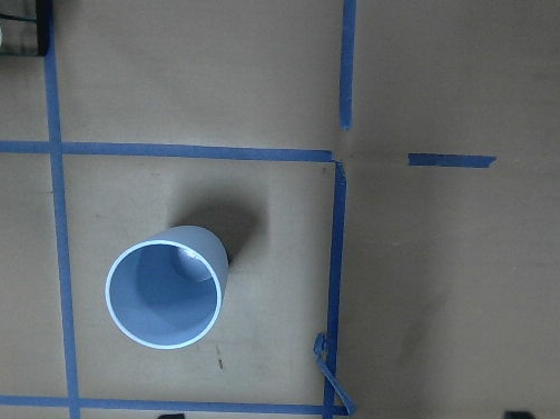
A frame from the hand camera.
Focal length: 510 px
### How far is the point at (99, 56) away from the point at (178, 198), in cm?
Approximately 13.0 centimeters

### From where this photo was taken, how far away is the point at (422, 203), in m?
Approximately 0.438 meters

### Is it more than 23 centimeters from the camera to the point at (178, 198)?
Yes

